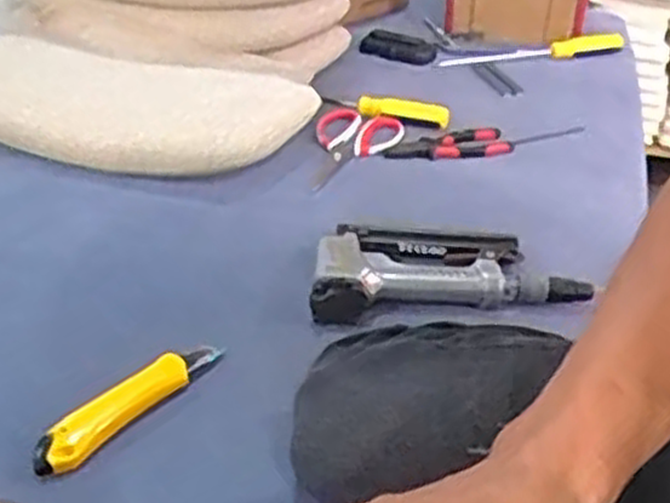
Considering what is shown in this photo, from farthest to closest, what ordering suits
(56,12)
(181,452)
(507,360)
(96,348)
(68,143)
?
1. (56,12)
2. (68,143)
3. (96,348)
4. (181,452)
5. (507,360)

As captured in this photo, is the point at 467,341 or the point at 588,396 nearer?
the point at 588,396

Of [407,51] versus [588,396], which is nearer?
[588,396]

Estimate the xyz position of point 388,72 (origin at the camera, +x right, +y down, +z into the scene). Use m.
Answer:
(0.073, -0.240, 1.204)

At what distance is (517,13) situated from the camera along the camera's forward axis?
1321 mm

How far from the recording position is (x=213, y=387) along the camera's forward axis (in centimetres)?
70.8

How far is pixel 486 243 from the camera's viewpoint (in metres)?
0.85

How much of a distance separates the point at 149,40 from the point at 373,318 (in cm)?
54.3

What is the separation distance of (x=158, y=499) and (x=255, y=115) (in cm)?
47.5

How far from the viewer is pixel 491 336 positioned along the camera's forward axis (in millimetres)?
553

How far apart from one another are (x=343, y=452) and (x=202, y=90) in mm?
589

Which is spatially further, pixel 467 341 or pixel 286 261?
pixel 286 261

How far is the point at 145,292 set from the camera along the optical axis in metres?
0.81

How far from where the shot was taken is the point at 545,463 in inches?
11.44

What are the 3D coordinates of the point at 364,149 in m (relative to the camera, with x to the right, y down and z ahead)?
(0.035, -0.118, 1.044)

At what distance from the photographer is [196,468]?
0.64 meters

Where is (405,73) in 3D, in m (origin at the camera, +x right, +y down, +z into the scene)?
(0.096, -0.238, 1.202)

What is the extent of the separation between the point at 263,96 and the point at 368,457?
575 mm

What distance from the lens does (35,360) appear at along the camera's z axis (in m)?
0.75

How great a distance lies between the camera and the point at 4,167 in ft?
3.31

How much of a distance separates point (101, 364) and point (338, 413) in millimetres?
271

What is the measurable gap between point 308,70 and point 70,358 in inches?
20.85

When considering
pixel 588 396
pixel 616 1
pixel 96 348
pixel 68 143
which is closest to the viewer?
pixel 588 396
